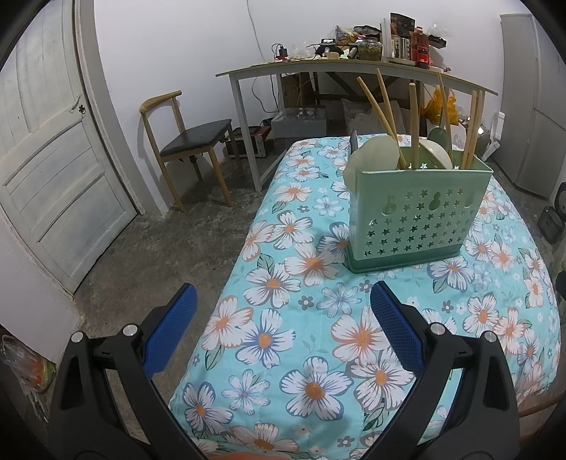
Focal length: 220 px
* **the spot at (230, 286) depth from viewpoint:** 11 inches
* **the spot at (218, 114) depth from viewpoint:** 59 inches
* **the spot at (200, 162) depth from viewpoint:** 58 inches
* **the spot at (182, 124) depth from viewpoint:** 47 inches
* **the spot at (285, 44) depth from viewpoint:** 62 inches
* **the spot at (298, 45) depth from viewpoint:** 47 inches
